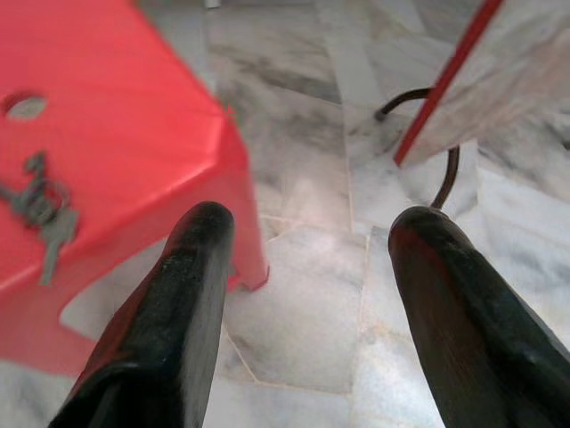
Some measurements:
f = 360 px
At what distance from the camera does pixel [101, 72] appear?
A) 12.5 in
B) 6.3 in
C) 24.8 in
A
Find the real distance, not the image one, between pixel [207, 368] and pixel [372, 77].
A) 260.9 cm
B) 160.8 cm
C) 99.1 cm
C
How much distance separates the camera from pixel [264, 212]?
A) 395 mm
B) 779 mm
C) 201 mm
B
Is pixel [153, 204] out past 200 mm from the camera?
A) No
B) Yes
B
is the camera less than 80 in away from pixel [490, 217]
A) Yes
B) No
A
